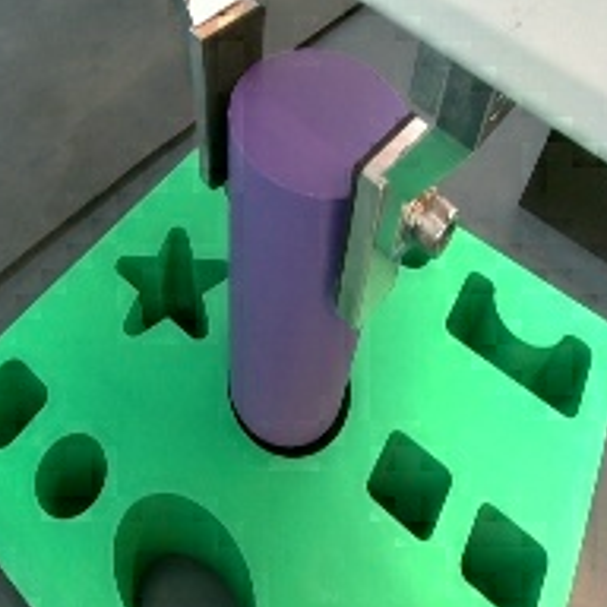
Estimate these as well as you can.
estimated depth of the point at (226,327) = 0.223 m
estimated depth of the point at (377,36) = 0.477 m
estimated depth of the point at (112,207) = 0.323 m
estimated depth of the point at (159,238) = 0.246 m
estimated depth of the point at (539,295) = 0.256 m
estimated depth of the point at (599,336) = 0.247 m
